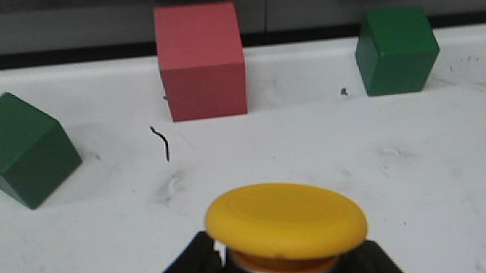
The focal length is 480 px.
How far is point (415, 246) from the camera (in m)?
0.336
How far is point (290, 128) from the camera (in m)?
0.382
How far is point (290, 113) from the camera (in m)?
0.390
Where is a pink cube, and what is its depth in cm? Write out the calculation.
Position in the image: (198, 36)
Edge pixels: (195, 5), (207, 116)
Apparent size = √((207 - 195)² + (116 - 5)²) = 112 px
Actual size ≈ 8.3 cm
Depth = focal length · actual size / apparent size = 480 · 8.3 / 112 = 35.6 cm
